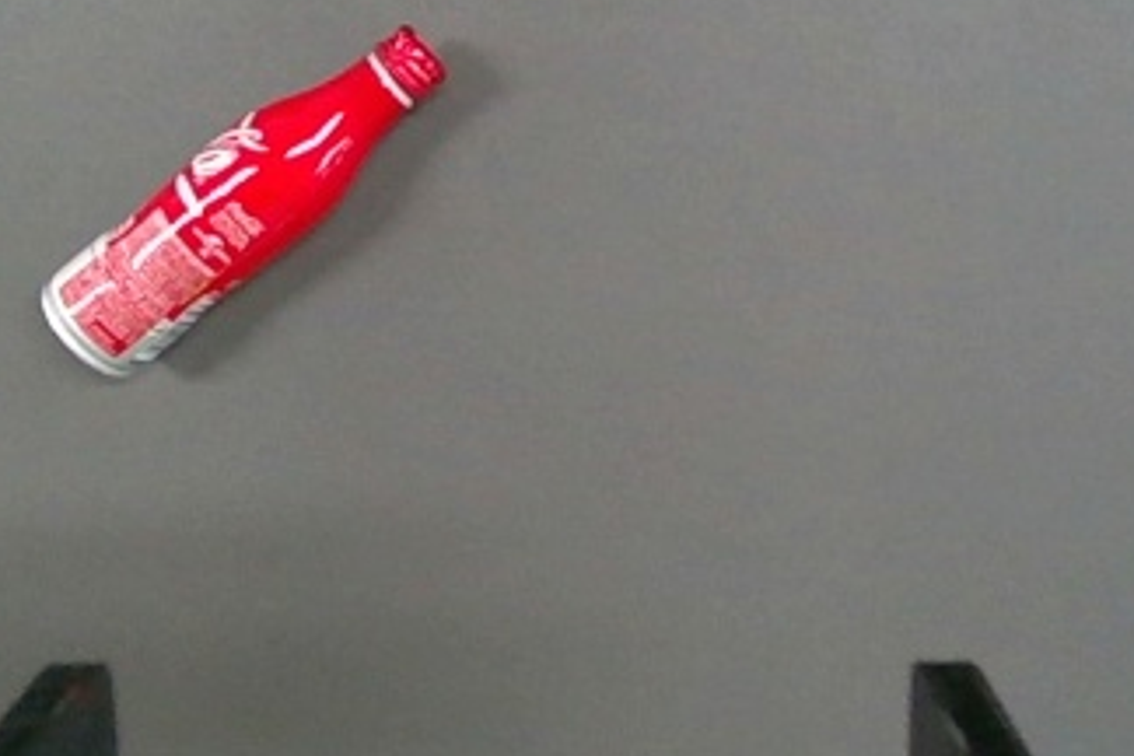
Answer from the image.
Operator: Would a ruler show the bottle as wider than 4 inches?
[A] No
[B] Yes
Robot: [A] No
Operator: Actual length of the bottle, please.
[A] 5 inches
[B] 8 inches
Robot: [B] 8 inches
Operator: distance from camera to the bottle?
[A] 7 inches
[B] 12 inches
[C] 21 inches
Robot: [C] 21 inches
